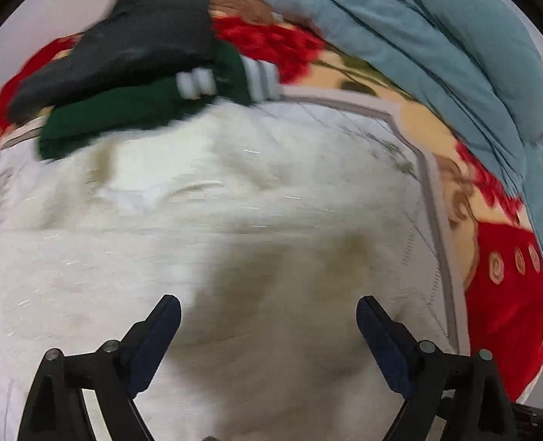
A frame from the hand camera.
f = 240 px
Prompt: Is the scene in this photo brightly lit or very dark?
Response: Brightly lit

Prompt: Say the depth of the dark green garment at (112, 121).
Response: 20.6cm

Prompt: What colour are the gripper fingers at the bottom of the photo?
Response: Black

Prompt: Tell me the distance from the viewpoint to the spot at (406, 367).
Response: 5.8cm

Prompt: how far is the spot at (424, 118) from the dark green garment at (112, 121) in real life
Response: 51.2cm

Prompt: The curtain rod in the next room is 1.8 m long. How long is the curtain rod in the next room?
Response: The curtain rod is 1.8 m long.

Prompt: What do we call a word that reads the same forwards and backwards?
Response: A palindrome

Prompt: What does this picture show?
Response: A pale, crumpled piece of fabric lies in front of folded dark cloths and patterned bedding, with black gripper fingers at the bottom edge.

